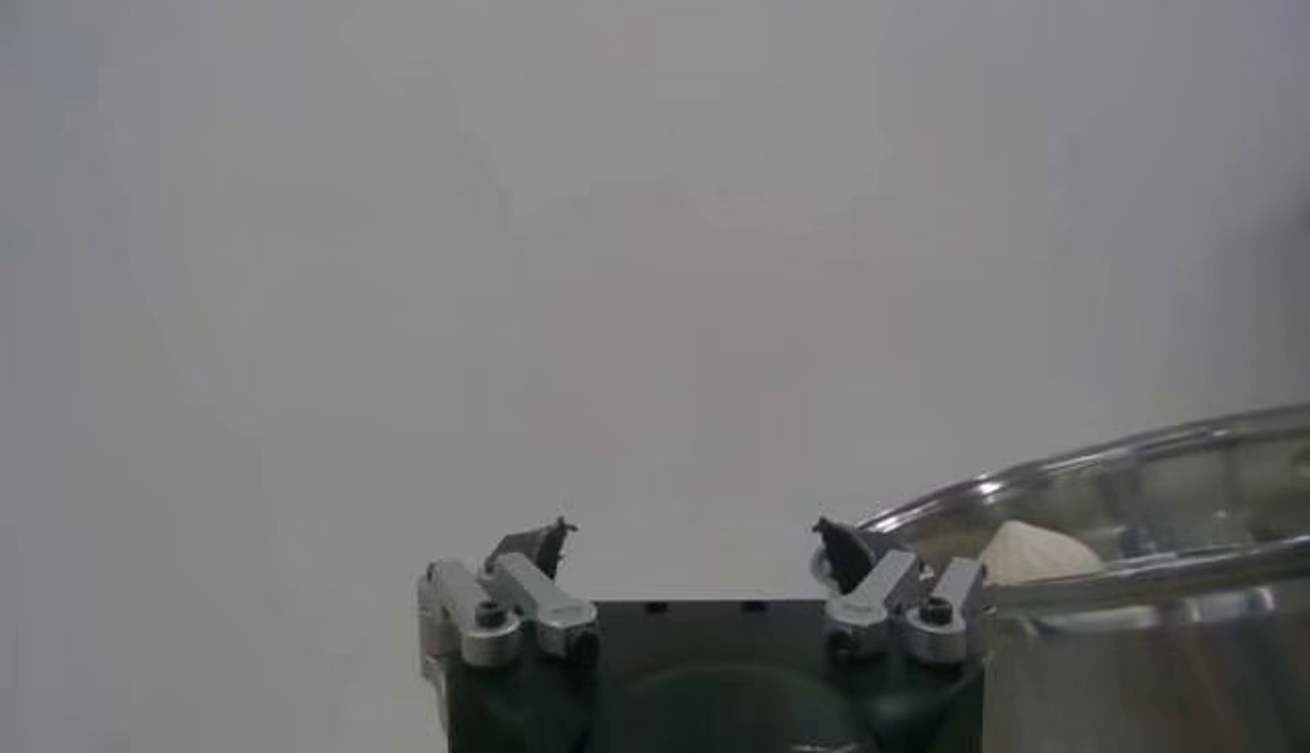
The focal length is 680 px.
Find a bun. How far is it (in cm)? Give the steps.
Position in the image: (1036, 553)
Opposite edges: (979, 557), (1080, 542)
Size in pixels = √((1080 − 979)² + (557 − 542)²) = 102 px
Real size ≈ 5.4 cm
Depth = focal length × real size ÷ size in pixels = 680 × 5.4 ÷ 102 = 36.0 cm
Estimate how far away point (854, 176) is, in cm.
70.6
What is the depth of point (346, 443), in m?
0.59
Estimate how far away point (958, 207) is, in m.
0.73
